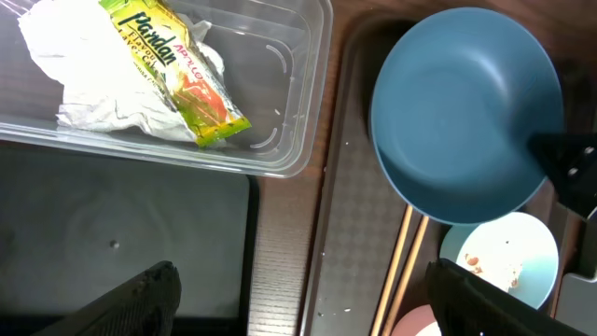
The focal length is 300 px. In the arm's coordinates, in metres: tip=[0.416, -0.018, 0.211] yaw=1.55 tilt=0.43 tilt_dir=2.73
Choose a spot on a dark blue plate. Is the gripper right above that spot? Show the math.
Dark blue plate: at (467, 94)
Where the gripper would land: (263, 188)
Error right in the picture ~ 0.220 m
Error up in the picture ~ 0.102 m
Picture right, in the arm's axes = (cos(yaw), sin(yaw)) = (cos(1.55), sin(1.55)) = (0.021, 1.000)
Picture up, in the arm's axes = (-sin(yaw), cos(yaw)) = (-1.000, 0.021)
Move = error right * picture right + error up * picture up = 0.220 * (0.021, 1.000) + 0.102 * (-1.000, 0.021) = (-0.097, 0.222) m
Target = tip + move = (0.416, -0.018) + (-0.097, 0.222) = (0.319, 0.204) m
Distance to move = sqrt((-0.097)**2 + 0.222**2) = 0.242 m
Lined up (within 0.02 m)? 0.242 >= 0.02, so no
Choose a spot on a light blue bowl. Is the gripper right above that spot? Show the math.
Light blue bowl: at (517, 231)
Where the gripper would land: (263, 188)
Error right in the picture ~ 0.273 m
Error up in the picture ~ -0.047 m
Picture right, in the arm's axes = (cos(yaw), sin(yaw)) = (cos(1.55), sin(1.55)) = (0.021, 1.000)
Picture up, in the arm's axes = (-sin(yaw), cos(yaw)) = (-1.000, 0.021)
Move = error right * picture right + error up * picture up = 0.273 * (0.021, 1.000) + (-0.047) * (-1.000, 0.021) = (0.053, 0.272) m
Target = tip + move = (0.416, -0.018) + (0.053, 0.272) = (0.469, 0.254) m
Distance to move = sqrt(0.053**2 + 0.272**2) = 0.277 m
Lined up (within 0.02 m)? 0.277 >= 0.02, so no
